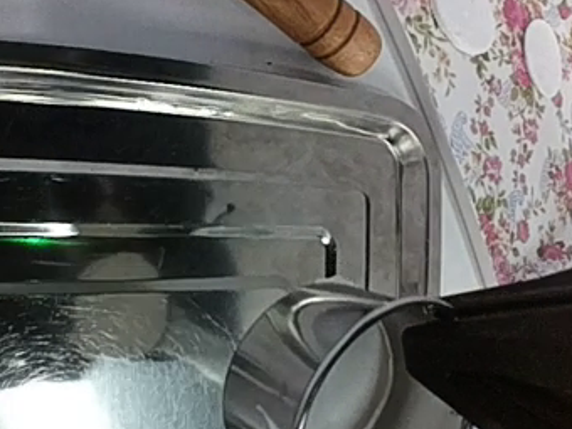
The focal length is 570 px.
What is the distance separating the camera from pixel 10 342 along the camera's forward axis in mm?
183

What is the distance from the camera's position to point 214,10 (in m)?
0.232

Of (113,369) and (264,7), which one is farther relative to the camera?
(264,7)

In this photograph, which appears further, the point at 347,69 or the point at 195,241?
the point at 347,69

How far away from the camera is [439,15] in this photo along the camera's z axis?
302mm

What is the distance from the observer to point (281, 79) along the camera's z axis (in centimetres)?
24.5

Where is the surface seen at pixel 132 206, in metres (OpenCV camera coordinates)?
(-0.058, -0.003, 0.210)

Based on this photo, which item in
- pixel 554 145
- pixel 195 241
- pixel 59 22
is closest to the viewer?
pixel 59 22

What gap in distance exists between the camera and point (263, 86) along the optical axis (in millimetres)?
240

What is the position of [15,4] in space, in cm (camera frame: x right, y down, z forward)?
(-9.8, -7.9, 18.5)

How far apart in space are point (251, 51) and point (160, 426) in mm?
162

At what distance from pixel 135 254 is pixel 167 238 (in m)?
0.015

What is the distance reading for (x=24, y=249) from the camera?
7.36 inches

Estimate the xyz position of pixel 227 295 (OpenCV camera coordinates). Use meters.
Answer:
(-0.024, 0.033, 0.232)

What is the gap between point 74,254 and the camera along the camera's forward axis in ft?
0.647

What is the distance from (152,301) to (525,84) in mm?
280

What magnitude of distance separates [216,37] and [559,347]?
0.183 m

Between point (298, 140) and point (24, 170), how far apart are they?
0.119m

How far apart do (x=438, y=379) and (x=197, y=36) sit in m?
0.164

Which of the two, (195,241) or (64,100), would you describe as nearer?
(64,100)

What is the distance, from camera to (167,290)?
217 millimetres

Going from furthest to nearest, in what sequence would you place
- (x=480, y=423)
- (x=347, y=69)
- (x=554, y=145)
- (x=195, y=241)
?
(x=554, y=145) > (x=347, y=69) > (x=195, y=241) > (x=480, y=423)

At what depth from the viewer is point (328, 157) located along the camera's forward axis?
0.861 ft
